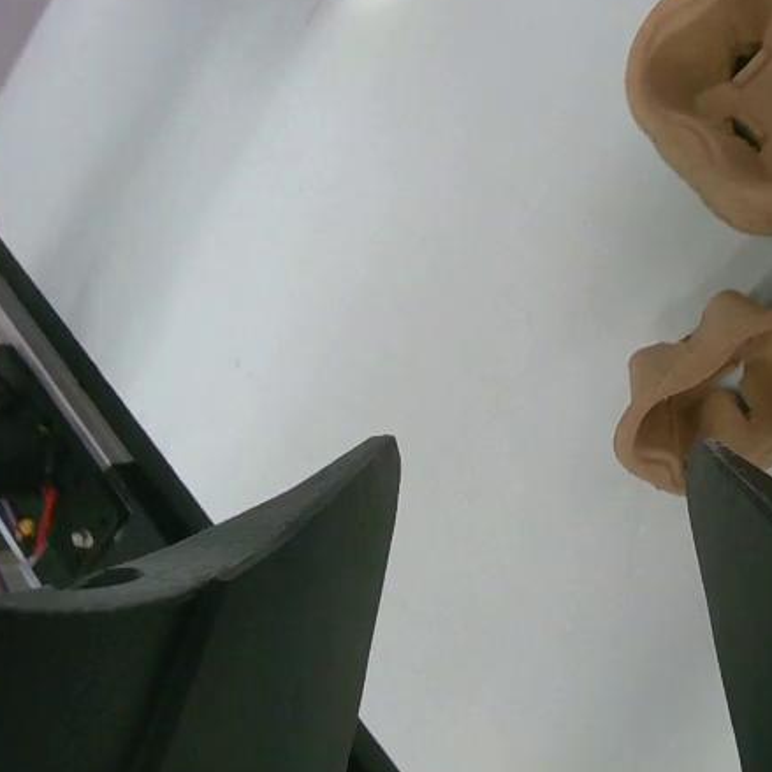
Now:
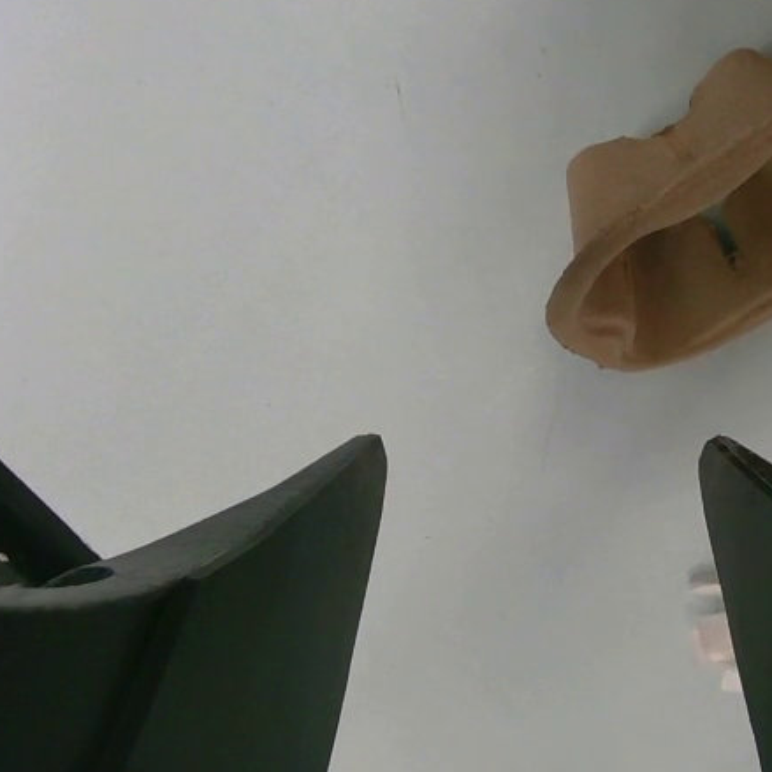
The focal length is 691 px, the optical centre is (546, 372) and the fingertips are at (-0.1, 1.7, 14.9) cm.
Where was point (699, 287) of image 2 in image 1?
[726, 435]
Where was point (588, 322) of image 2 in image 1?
[641, 453]
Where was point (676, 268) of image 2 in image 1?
[710, 424]
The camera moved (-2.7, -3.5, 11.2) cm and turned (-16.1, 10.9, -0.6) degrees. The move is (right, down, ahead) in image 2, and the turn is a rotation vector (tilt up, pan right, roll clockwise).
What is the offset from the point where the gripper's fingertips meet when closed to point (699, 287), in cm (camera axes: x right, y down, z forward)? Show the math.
Match in image 1: (726, 435)
Lens distortion: small
Corrected for the turn = (726, 435) rotated by (16.1, -10.9, 0.6) degrees = (592, 241)
Disparity in x = 592 - 699 = -107 px
Pixels from centre = 592 - 546 = 46 px
Depth = (focal length * move right - pixels from centre * move ahead) / disparity = (691 * (-2.7) - 46 * 11.2) / (-107) = (-1865.7 - 515.2) / (-107) = -2380.9 / (-107) = 22.3 cm
Right of the camera = (x - centre x) * depth / focal length = (699 - 546) * 22.3 / 691 = 4.9 cm
Down from the camera = (y - centre y) * depth / focal length = (287 - 372) * 22.3 / 691 = -2.7 cm
Offset = (right, down, depth) - fingertips = (4.9, -2.7, 22.3) - (-0.1, 1.7, 14.9) = (5.0, -4.4, 7.4) cm
Between the fingers? no
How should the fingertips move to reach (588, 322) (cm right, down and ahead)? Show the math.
Match in image 1: (641, 453)
Lens distortion: small
Corrected for the turn = (641, 453) rotated by (16.1, -10.9, 0.6) degrees = (508, 257)
Disparity in x = 508 - 588 = -80 px
Pixels from centre = 508 - 546 = -38 px
Depth = (focal length * move right - pixels from centre * move ahead) / disparity = (691 * (-2.7) - (-38) * 11.2) / (-80) = (-1865.7 - (-425.6)) / (-80) = -1440.1 / (-80) = 18.0 cm
Right of the camera = (x - centre x) * depth / focal length = (588 - 546) * 18.0 / 691 = 1.1 cm
Down from the camera = (y - centre y) * depth / focal length = (322 - 372) * 18.0 / 691 = -1.3 cm
Offset = (right, down, depth) - fingertips = (1.1, -1.3, 18.0) - (-0.1, 1.7, 14.9) = (1.2, -3.0, 3.1) cm
Between the fingers? no
